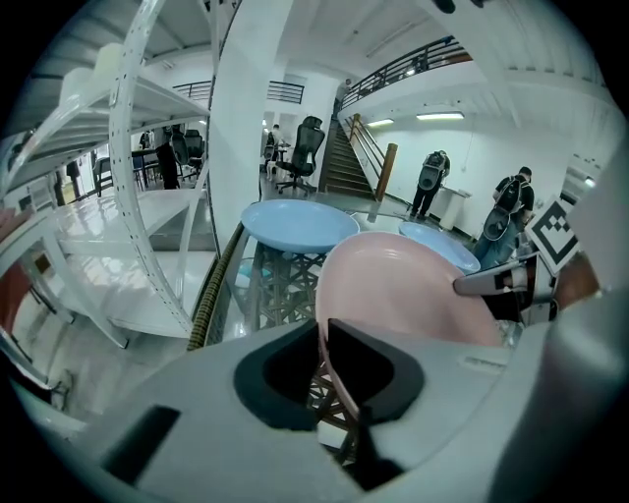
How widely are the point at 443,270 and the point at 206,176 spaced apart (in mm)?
905

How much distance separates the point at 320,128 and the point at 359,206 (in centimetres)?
147.3

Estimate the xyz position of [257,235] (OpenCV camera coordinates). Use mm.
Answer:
(-95, -19, 215)

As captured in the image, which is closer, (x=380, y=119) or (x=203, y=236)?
(x=203, y=236)

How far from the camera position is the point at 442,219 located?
93.88 inches

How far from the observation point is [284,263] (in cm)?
24.0

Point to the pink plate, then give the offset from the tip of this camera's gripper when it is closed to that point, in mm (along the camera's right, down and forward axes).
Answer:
[414, 290], offset (97, -6, 37)

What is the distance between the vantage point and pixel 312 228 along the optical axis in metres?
0.34

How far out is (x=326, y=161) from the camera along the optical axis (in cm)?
240.8

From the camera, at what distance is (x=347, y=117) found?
4.18 metres

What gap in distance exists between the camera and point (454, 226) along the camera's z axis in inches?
97.40

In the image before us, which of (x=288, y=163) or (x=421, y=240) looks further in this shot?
(x=288, y=163)

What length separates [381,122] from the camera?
137.20 inches

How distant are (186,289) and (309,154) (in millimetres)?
2144

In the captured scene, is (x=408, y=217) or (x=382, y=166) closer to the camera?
(x=408, y=217)

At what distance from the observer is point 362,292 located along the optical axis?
13.8cm

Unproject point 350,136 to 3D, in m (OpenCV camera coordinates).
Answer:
(0.954, -3.550, 3.993)

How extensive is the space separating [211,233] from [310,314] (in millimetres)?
995
